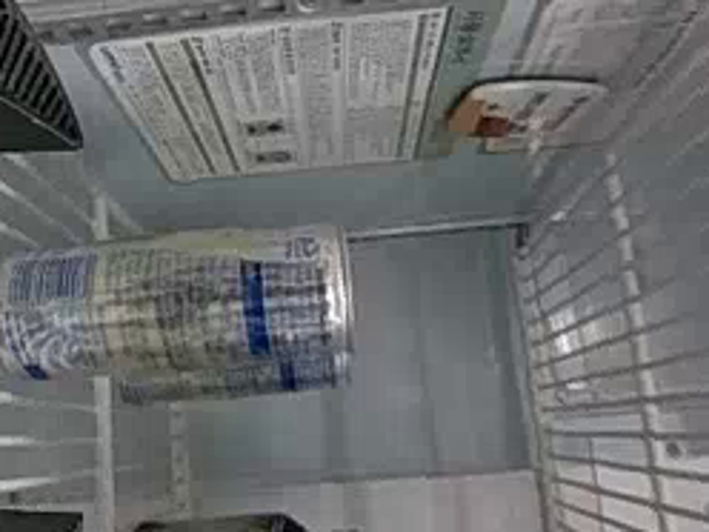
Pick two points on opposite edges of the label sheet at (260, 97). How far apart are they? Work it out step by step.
Real span: about 14.1 cm
Edges: (123, 110), (431, 82)
Span in pixels = sqrt((431 - 123)^2 + (110 - 82)^2) = 309 px
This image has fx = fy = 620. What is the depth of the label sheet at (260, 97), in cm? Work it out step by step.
Depth = focal length * real span / span in pixels = 620 * 14.1 / 309 = 28.3 cm
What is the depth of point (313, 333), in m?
0.229
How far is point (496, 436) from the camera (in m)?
0.486
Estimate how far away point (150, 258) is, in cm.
22.6
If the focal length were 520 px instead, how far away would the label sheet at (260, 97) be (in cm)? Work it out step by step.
Depth = focal length * real span / span in pixels = 520 * 14.1 / 309 = 23.7 cm
